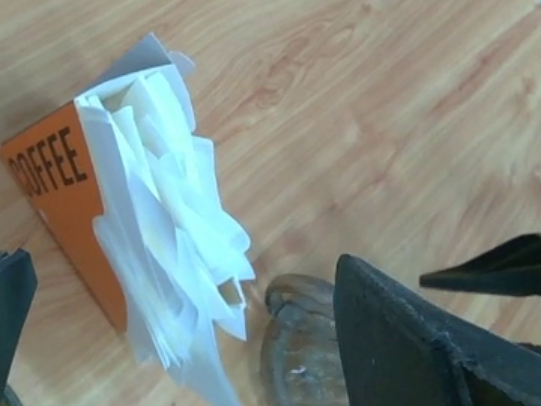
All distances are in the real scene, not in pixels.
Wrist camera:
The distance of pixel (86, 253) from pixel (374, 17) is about 0.358 meters.
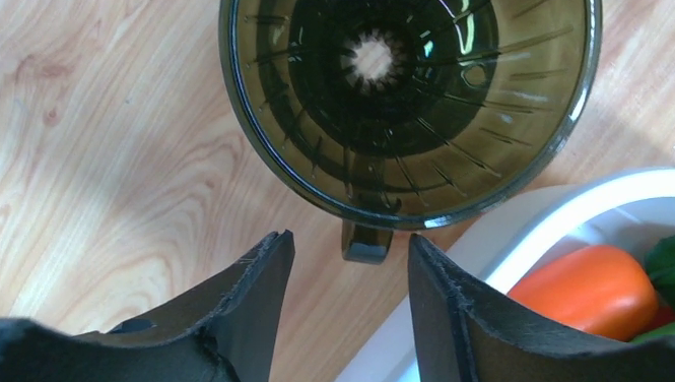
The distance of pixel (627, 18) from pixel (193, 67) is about 0.202 meters.
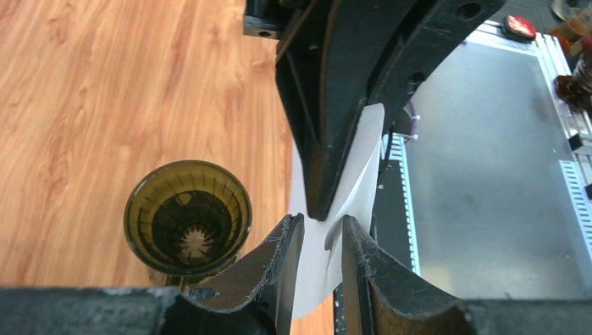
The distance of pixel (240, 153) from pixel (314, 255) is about 0.391 meters.
